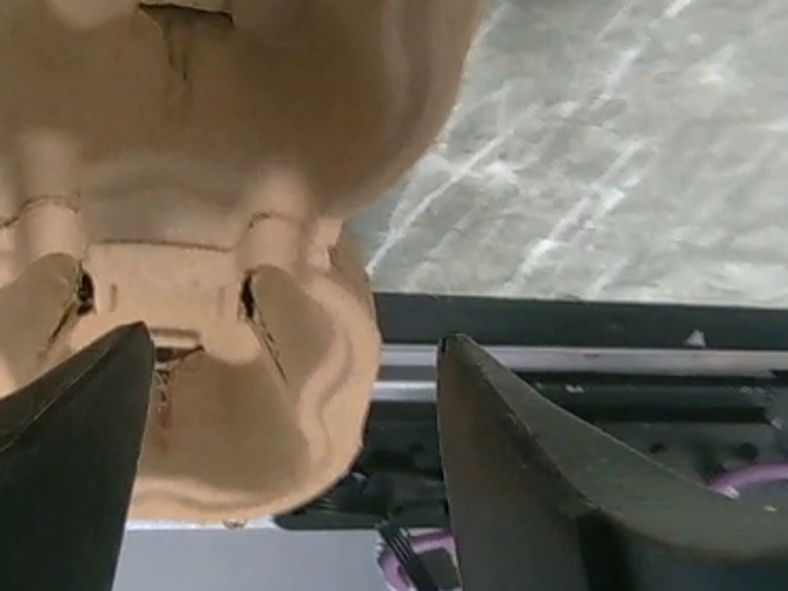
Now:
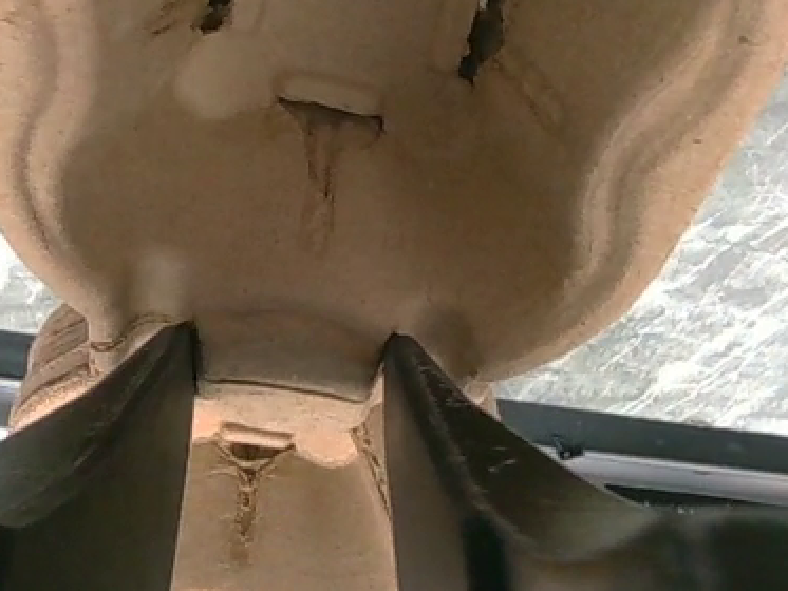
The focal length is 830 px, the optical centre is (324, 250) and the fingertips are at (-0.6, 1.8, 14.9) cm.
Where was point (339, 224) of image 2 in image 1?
[197, 102]
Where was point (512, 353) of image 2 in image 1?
[350, 190]
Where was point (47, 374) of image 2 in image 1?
out of view
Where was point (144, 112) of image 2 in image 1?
[20, 17]
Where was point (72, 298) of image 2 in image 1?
out of view
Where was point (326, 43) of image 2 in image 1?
out of view
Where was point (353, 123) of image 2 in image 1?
[206, 20]
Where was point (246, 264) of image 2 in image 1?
[121, 145]
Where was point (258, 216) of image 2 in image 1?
[129, 102]
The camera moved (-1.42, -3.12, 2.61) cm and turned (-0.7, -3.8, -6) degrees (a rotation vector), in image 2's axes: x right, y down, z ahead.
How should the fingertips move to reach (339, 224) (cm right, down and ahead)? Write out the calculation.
Match in image 1: (197, 102)
Lens distortion: small
Without the rotation = (197, 102) rotated by (0.7, 3.8, 6) degrees = (269, 83)
Parallax in y = 83 - 224 = -141 px
Pixels from centre = 83 - 250 = -167 px
Depth = (focal length * move down - pixels from centre * move ahead) / parallax = (830 * (-3.12) - (-167) * 2.61) / (-141) = (-2589.6 - (-435.87)) / (-141) = -2153.73 / (-141) = 15.3 cm
Right of the camera = (x - centre x) * depth / focal length = (339 - 324) * 15.3 / 830 = 0.3 cm
Down from the camera = (y - centre y) * depth / focal length = (224 - 250) * 15.3 / 830 = -0.5 cm
Offset = (right, down, depth) - fingertips = (0.3, -0.5, 15.3) - (-0.6, 1.8, 14.9) = (0.9, -2.3, 0.4) cm
Would the fingertips close on that exact spot? no
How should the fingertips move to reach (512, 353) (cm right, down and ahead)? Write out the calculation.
Match in image 1: (350, 190)
Lens distortion: small
Without the rotation = (350, 190) rotated by (0.7, 3.8, 6) degrees = (412, 185)
Parallax in y = 185 - 353 = -168 px
Pixels from centre = 185 - 250 = -65 px
Depth = (focal length * move down - pixels from centre * move ahead) / parallax = (830 * (-3.12) - (-65) * 2.61) / (-168) = (-2589.6 - (-169.65)) / (-168) = -2419.95 / (-168) = 14.4 cm
Right of the camera = (x - centre x) * depth / focal length = (512 - 324) * 14.4 / 830 = 3.3 cm
Down from the camera = (y - centre y) * depth / focal length = (353 - 250) * 14.4 / 830 = 1.8 cm
Offset = (right, down, depth) - fingertips = (3.3, 1.8, 14.4) - (-0.6, 1.8, 14.9) = (3.9, 0.0, -0.5) cm
Would the fingertips close on that exact spot? maybe
